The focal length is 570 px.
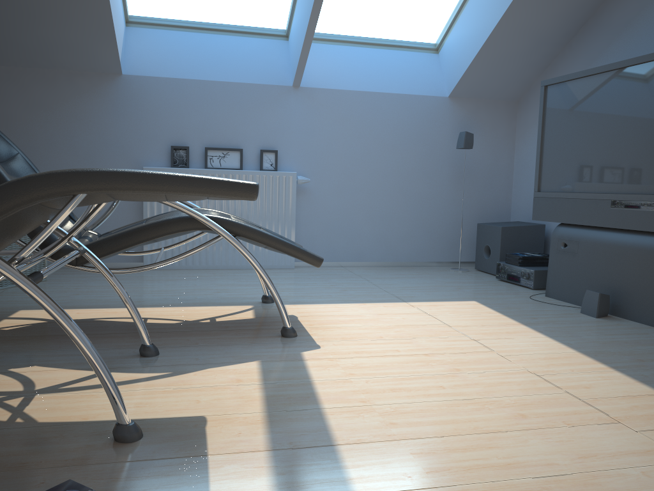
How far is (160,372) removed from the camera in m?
2.05

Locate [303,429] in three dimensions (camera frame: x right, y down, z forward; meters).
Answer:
(-0.07, 0.52, 1.60)

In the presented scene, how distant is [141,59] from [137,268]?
8.56 feet

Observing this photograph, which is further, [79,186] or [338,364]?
[338,364]

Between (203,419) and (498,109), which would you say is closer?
(203,419)

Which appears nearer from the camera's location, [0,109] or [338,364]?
[338,364]

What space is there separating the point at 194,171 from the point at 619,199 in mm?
2982

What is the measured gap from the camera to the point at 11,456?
4.59 ft

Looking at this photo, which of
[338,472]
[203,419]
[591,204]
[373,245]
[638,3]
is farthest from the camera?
[373,245]

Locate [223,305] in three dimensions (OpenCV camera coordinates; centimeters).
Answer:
(-59, 34, 322)

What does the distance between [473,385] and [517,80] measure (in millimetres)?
3605

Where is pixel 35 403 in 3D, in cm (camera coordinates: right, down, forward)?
(-89, 48, 174)

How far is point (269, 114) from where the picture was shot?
465 centimetres

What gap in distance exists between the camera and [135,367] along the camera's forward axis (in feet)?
6.88

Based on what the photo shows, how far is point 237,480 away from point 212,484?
0.06m

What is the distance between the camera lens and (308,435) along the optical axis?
5.13 feet

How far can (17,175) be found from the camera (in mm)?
2671

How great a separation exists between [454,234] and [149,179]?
398 centimetres

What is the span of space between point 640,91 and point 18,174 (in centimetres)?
326

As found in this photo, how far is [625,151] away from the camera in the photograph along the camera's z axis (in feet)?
10.6

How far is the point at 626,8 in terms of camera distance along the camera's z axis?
3854 mm

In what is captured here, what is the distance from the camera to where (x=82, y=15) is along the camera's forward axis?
3.78 meters

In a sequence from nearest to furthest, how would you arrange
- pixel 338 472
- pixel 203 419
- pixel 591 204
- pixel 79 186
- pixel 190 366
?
pixel 338 472, pixel 79 186, pixel 203 419, pixel 190 366, pixel 591 204
